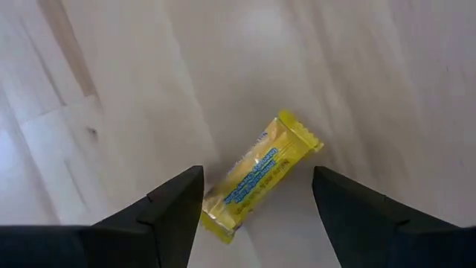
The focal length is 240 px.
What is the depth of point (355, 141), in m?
0.10
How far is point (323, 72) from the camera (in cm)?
10.4
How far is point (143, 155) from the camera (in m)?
0.11
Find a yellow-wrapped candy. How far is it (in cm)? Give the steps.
Position in the image: (286, 141)
Edges: (206, 228), (303, 126)
Apparent span = sqrt((303 - 206)^2 + (228 - 126)^2) = 141 px
Real span: about 6.0 cm
Distance from the camera = focal length * real span / apparent span = 240 * 6.0 / 141 = 10.2 cm
